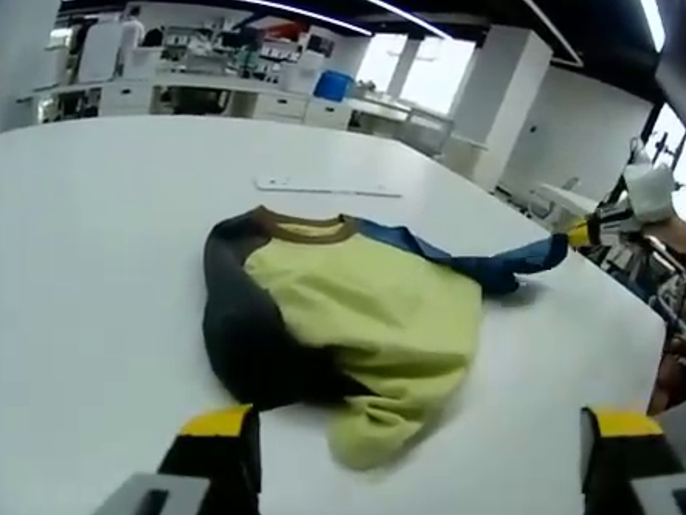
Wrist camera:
<question>What's the range from the camera to the surface at (x=646, y=44)?</question>
<answer>188 centimetres</answer>
<question>Judging from the image, how far is the surface at (x=219, y=33) from the surface at (x=646, y=44)?</question>
<answer>701 centimetres</answer>
<question>Say which is more distant from the camera: the surface at (x=219, y=33) or the surface at (x=502, y=47).</question>
<answer>the surface at (x=219, y=33)</answer>
<question>Camera distance of the surface at (x=345, y=17)?</question>
<answer>583 centimetres</answer>
<question>What distance separates the surface at (x=345, y=61) from the camera?</question>
<answer>659 centimetres</answer>
